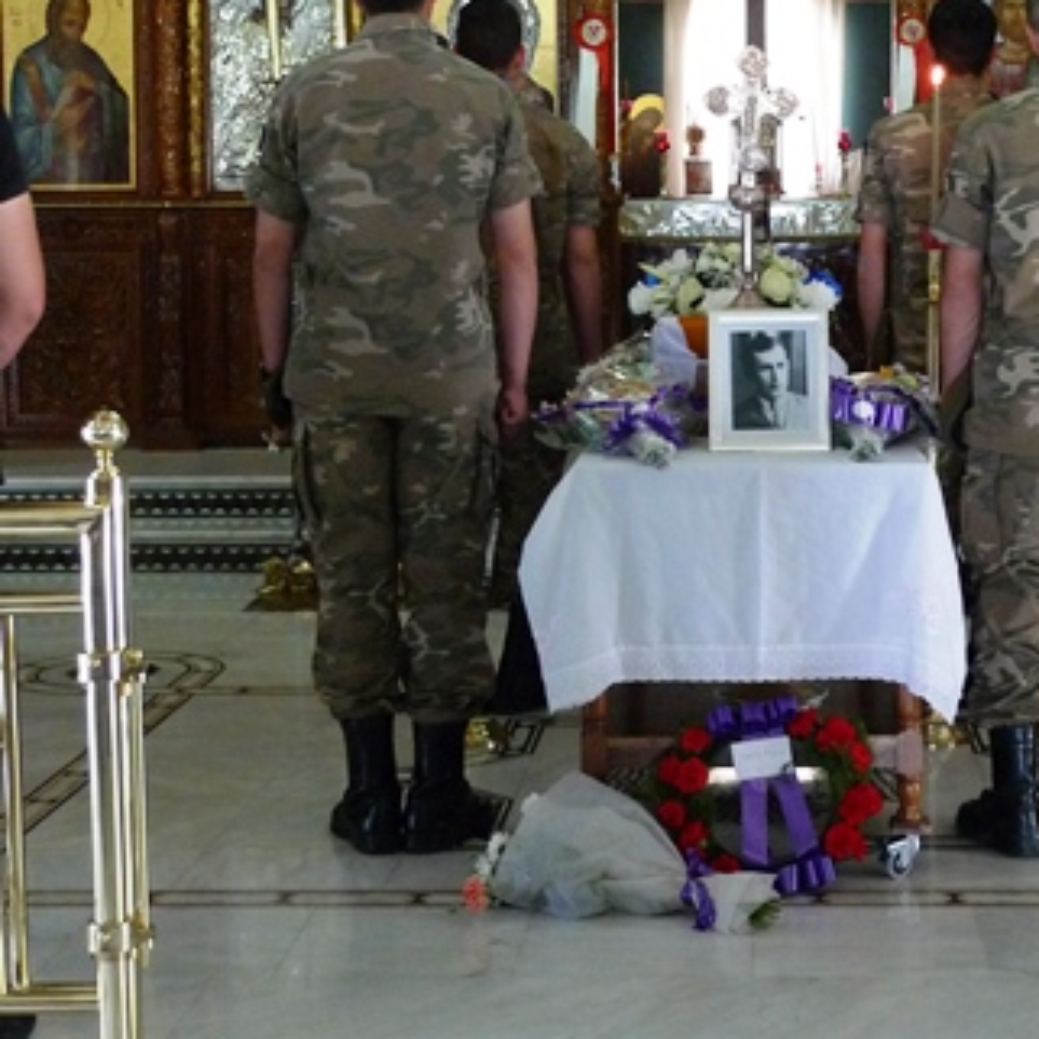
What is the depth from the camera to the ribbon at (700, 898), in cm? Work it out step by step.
Edge pixels: (689, 858), (707, 931)
Actual span parallel to the image plane ≈ 13.1 cm
Span in pixels = sqrt((707 - 689)^2 + (931 - 858)^2) = 75 px
Focal length ≈ 2240 px
Distance = focal length * actual span / span in pixels = 2240 * 13.1 / 75 = 391.3 cm
